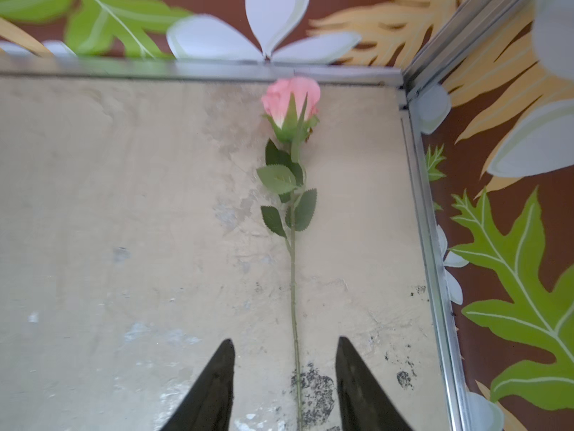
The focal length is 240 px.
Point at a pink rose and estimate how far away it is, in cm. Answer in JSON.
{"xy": [298, 87], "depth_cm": 23.8}
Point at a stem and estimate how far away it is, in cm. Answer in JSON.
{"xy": [291, 249], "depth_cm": 26.9}
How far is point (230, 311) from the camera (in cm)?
24.9
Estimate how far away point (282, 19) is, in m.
0.264
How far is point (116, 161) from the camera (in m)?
0.253
